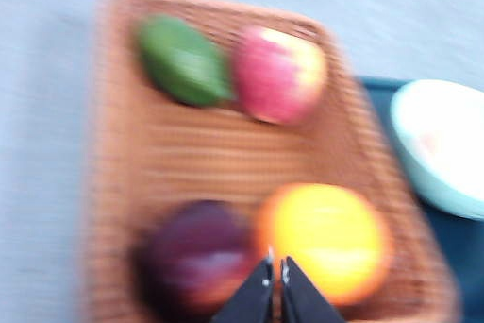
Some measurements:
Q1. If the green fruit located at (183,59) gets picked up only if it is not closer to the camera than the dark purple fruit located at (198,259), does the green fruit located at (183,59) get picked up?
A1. Yes

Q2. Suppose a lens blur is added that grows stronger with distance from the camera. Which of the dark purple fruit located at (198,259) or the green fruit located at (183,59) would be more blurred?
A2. The green fruit

